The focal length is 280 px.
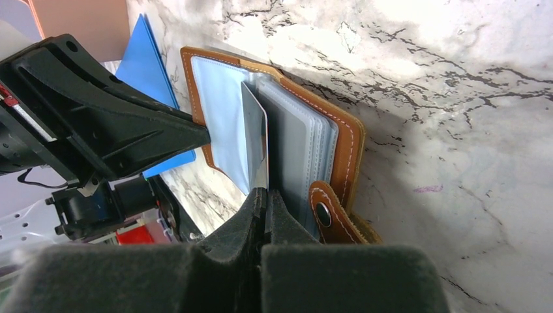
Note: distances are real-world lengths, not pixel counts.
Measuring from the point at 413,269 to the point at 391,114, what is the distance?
0.278ft

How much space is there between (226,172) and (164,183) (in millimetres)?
294

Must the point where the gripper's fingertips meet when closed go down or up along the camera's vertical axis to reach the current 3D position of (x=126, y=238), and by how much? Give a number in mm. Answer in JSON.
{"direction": "down", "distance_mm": 225}

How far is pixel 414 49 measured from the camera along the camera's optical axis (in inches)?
3.65

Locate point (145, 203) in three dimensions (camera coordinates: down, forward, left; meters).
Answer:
(0.080, 0.495, 0.233)

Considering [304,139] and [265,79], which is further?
[265,79]

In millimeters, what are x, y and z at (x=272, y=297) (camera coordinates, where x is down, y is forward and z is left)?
(15, 30, 1)

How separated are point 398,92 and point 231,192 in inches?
7.15

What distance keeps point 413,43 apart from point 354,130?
0.112 feet

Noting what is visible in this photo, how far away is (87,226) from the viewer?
0.42 m

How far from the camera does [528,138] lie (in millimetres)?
76

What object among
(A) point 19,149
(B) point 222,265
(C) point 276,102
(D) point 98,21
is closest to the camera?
(B) point 222,265

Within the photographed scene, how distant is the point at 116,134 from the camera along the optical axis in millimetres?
203

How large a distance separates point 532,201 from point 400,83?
5.2 cm

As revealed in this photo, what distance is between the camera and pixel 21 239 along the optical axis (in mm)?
387

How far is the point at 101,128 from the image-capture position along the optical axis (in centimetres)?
19.7

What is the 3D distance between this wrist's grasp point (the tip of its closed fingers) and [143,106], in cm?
12.6

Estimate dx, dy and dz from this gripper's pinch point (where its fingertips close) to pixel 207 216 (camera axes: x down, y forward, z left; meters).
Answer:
(0.051, 0.186, 0.078)

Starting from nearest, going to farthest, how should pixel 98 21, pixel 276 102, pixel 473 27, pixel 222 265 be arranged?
pixel 222 265, pixel 473 27, pixel 276 102, pixel 98 21

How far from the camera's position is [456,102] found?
0.09 meters

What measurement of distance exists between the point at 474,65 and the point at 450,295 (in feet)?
0.28

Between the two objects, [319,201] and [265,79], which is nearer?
[319,201]

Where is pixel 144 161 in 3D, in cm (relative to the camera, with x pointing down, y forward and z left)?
(0.3, 22.5, 10.7)

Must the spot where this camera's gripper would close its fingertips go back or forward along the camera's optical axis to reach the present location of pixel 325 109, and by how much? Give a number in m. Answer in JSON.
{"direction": "back", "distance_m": 0.039}

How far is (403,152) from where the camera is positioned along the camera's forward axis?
0.11 m

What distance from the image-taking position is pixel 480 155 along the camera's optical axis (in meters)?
0.09

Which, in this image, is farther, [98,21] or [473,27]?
[98,21]
